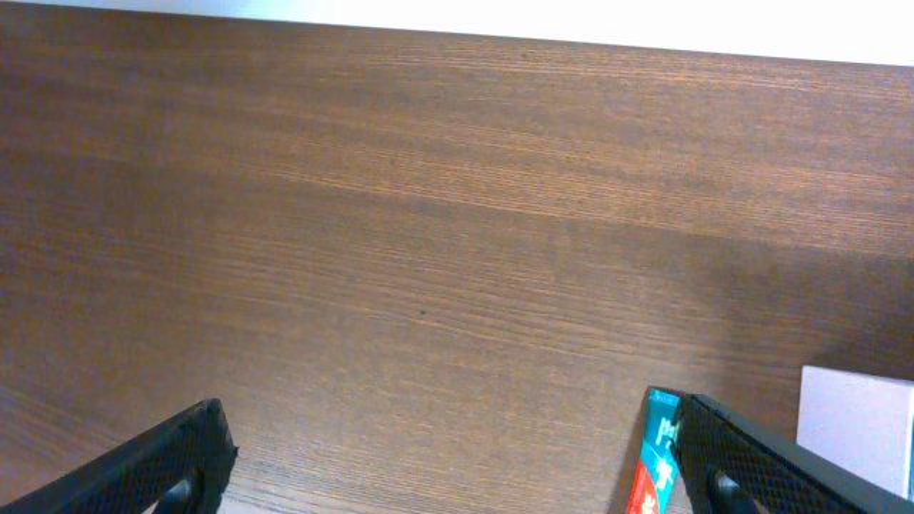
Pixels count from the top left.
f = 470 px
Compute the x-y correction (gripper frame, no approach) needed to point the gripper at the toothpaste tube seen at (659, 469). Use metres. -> Right 0.141 metres, down 0.202 metres.
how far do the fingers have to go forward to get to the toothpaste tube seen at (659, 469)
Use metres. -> 0.154 metres.
